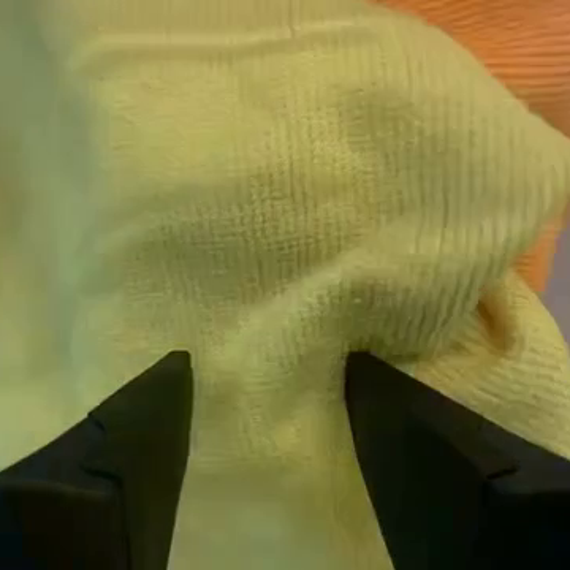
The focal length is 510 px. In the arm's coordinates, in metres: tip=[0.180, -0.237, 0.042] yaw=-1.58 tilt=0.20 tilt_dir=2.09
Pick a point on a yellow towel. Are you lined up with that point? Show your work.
Yellow towel: at (265, 436)
Spot straight below the gripper: (278, 363)
Gap right in the image ≈ -0.002 m
Gap up in the image ≈ -0.019 m
Image right, in the arm's axes = (cos(yaw), sin(yaw)) = (cos(-1.58), sin(-1.58)) = (-0.009, -1.000)
Image up, in the arm's axes = (-sin(yaw), cos(yaw)) = (1.000, -0.009)
Move = gap right · image right + gap up · image up = -0.002 · (-0.009, -1.000) + (-0.019) · (1.000, -0.009) = (-0.019, 0.002) m
New position = tip + move = (0.180, -0.237) + (-0.019, 0.002) = (0.161, -0.235) m
Distance to move = √((-0.019)² + 0.002²) = 0.019 m
Lined up (within 0.02 m)? 0.019 < 0.02, so yes
